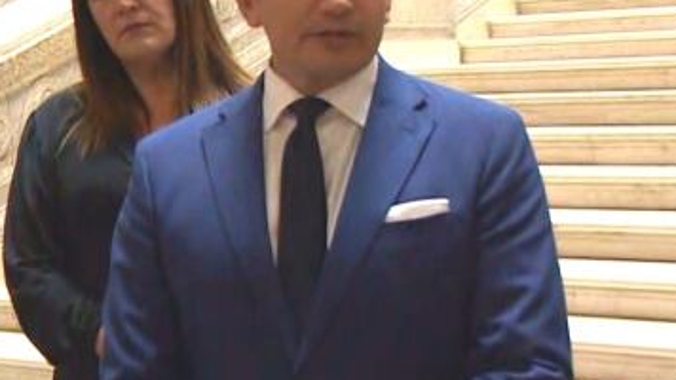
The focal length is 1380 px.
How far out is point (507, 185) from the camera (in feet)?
6.93

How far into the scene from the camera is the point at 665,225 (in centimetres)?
535

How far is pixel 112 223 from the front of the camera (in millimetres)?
2899

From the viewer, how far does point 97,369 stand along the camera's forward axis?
2.85 m

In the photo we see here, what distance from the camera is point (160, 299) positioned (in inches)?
85.2

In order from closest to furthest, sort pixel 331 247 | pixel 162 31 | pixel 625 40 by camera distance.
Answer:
pixel 331 247 → pixel 162 31 → pixel 625 40

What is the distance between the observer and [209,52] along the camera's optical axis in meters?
2.98

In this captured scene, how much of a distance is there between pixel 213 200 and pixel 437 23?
6.36 meters

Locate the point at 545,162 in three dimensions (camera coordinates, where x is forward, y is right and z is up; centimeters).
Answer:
(637, 96, 13)

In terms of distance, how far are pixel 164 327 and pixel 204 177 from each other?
0.24 m

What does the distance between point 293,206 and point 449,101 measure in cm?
30

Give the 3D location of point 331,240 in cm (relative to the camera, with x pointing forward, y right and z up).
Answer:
(207, -1, -8)

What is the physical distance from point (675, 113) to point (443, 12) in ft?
7.67

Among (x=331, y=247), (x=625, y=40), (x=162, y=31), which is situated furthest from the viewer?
(x=625, y=40)

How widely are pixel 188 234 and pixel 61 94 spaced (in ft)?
3.53

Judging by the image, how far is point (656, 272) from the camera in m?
5.18

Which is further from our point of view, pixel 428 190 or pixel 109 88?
pixel 109 88

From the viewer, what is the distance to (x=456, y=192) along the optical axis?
2078 mm

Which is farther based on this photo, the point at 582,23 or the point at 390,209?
the point at 582,23

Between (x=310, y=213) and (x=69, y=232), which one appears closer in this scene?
(x=310, y=213)

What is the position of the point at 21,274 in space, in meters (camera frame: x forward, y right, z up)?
(2.91, -0.66, -0.18)

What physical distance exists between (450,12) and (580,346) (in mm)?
4084

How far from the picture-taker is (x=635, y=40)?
7320mm
